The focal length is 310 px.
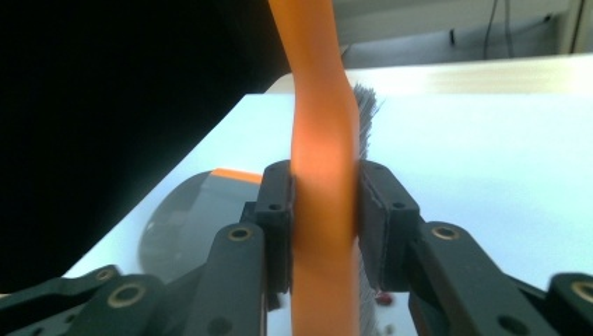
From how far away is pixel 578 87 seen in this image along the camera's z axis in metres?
0.295

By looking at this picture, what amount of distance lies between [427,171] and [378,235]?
212mm

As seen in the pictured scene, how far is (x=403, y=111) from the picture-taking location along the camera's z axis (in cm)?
33.8

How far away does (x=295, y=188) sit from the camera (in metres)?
0.091

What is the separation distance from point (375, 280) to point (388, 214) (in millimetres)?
20

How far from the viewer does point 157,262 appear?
0.913 feet

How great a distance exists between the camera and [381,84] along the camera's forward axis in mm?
424

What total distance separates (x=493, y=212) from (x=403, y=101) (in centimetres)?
17.1

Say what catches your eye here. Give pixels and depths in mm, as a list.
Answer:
- orange handle (318,105): 90 mm

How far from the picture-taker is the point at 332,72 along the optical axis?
0.090 m

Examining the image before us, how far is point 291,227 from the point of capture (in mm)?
78

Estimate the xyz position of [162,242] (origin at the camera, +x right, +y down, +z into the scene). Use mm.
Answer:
(-133, 76, 303)

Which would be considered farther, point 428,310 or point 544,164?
point 544,164

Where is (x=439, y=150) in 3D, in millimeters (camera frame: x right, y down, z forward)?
(132, -15, 279)

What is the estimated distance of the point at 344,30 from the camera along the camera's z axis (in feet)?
4.813

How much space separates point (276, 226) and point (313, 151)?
2.7cm

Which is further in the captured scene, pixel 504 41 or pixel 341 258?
pixel 504 41

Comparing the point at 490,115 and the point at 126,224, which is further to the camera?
the point at 126,224
